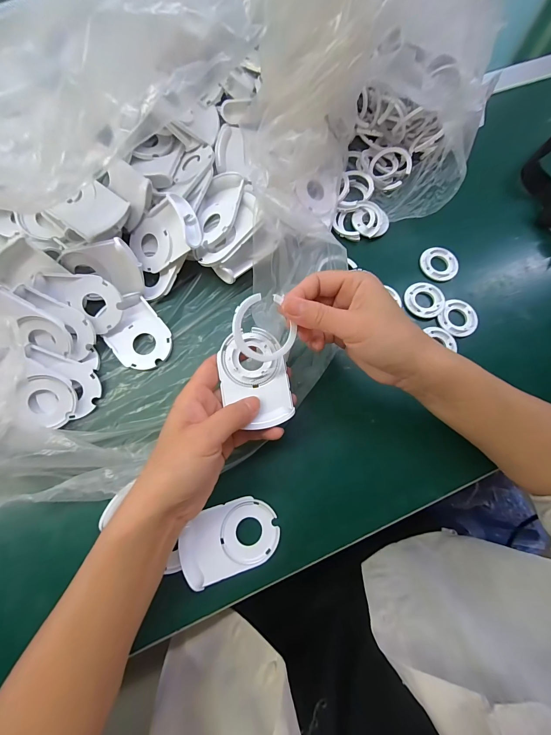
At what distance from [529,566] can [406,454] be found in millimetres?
116

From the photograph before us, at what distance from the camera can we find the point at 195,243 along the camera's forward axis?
0.309 metres

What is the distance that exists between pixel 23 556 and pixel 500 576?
15.87 inches

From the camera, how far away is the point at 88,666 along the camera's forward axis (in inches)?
7.87

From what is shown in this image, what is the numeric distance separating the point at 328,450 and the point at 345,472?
0.087 feet

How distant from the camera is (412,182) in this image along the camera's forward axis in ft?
1.244

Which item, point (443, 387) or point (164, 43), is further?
point (164, 43)

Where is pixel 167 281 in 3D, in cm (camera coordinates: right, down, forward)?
(-11.6, -9.2, 32.9)

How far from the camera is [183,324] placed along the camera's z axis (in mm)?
334

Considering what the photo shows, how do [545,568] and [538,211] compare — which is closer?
[545,568]

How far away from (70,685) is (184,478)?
0.488ft

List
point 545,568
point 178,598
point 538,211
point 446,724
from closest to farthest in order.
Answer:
1. point 446,724
2. point 545,568
3. point 178,598
4. point 538,211

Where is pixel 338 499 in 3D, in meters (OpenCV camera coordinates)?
(0.060, 0.125, 0.291)

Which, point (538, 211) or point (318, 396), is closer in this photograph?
point (318, 396)

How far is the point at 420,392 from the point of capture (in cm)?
25.4

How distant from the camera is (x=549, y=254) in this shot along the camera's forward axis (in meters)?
0.397

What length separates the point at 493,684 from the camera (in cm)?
18.8

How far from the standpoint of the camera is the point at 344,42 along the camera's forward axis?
25.2cm

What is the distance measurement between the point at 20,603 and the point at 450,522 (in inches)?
42.21

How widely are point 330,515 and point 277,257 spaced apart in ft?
0.860

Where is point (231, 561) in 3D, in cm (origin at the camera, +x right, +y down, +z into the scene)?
(-3.8, 16.7, 26.4)

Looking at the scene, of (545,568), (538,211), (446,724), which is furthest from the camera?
(538,211)

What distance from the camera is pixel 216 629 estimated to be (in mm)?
342
